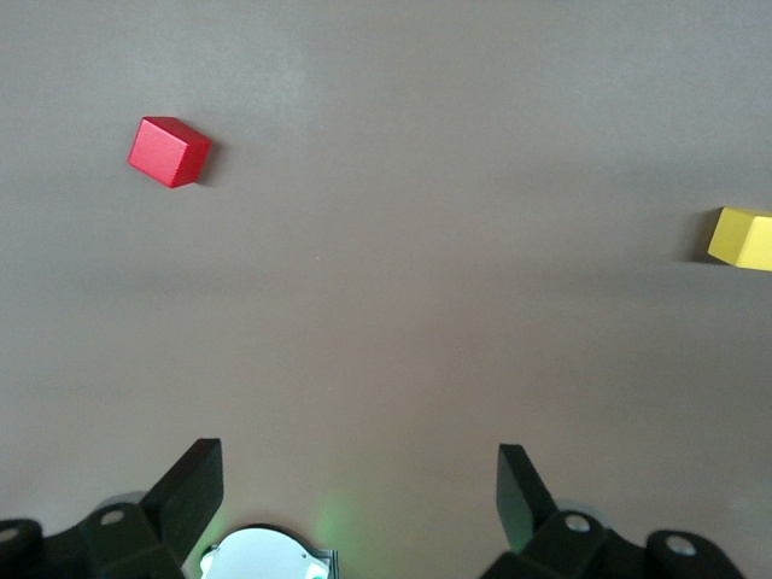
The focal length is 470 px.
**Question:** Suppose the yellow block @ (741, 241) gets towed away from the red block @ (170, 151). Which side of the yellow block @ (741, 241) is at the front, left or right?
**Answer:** Right.

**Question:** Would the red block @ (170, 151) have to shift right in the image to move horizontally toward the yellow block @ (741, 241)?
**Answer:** Yes.

